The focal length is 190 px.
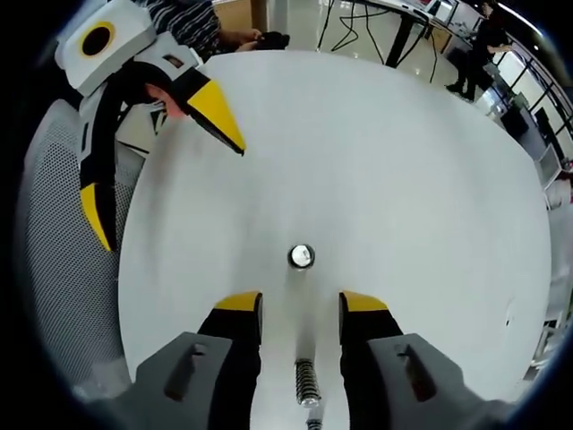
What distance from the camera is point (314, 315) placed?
0.14m

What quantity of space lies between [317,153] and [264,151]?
0.177 feet

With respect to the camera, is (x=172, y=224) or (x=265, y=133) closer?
(x=172, y=224)

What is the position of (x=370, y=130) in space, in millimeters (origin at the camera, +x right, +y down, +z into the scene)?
(91, -98, 199)

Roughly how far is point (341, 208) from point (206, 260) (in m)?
0.13

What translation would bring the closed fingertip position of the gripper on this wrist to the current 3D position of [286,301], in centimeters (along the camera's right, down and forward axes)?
(-1.0, 1.1, 1.8)

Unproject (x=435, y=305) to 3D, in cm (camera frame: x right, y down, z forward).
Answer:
(14.7, 9.7, 13.8)

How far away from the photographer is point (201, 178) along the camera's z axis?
0.18 meters

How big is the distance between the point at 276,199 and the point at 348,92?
18.9 centimetres

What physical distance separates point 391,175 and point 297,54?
276 millimetres

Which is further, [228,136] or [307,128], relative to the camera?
[307,128]

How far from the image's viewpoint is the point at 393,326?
0.212 ft

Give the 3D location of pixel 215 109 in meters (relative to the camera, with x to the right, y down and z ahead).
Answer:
(-0.046, -0.060, 0.093)

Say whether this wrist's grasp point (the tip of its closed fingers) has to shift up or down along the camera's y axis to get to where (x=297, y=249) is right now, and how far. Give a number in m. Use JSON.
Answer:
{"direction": "up", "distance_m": 0.031}

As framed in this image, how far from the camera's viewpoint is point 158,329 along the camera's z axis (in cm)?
12.7

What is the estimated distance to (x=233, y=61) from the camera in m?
0.25

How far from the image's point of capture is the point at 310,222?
16.4 centimetres

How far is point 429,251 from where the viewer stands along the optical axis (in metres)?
0.16

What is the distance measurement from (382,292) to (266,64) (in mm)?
356

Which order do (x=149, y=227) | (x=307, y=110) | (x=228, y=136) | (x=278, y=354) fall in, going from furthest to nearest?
1. (x=307, y=110)
2. (x=149, y=227)
3. (x=278, y=354)
4. (x=228, y=136)

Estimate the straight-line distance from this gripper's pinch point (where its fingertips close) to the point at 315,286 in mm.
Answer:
26

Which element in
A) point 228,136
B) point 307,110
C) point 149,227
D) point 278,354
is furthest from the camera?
point 307,110

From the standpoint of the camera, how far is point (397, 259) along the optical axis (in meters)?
0.15

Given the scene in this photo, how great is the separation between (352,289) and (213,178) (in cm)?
16.6

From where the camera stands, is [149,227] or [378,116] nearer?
[149,227]

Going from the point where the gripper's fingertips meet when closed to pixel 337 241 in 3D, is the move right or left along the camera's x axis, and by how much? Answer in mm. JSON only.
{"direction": "right", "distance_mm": 34}

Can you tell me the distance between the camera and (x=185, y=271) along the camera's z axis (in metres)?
0.15
